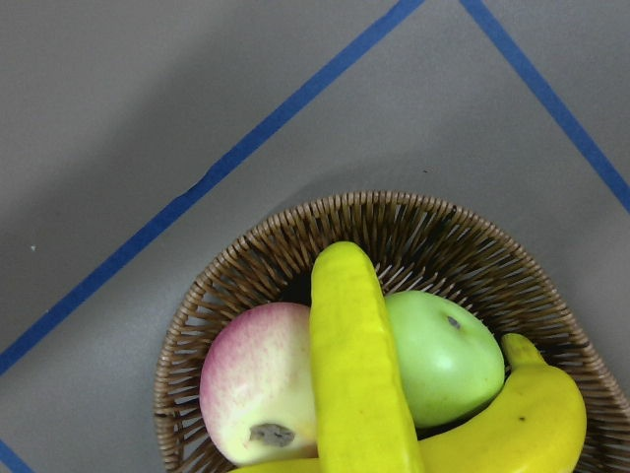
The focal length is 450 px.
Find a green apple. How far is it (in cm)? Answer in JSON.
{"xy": [451, 364], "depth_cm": 20.5}
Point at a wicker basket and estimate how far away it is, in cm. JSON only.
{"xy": [425, 243], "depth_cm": 25.3}
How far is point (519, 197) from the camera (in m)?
0.274
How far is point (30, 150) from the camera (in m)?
0.266
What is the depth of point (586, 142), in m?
0.271
